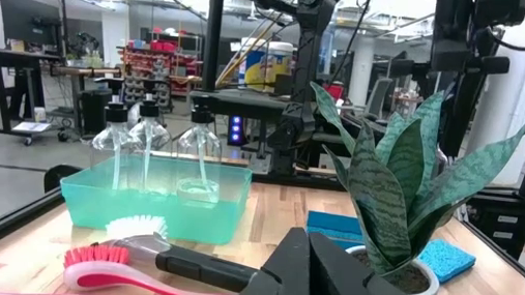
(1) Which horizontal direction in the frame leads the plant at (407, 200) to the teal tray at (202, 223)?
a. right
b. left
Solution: b.
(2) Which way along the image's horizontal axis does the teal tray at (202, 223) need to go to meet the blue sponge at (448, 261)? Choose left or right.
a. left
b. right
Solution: b.
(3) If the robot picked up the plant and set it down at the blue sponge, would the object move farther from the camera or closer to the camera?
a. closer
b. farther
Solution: b.
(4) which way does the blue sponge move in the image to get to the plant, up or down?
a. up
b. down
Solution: a.
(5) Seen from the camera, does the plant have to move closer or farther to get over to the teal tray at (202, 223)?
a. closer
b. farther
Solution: b.
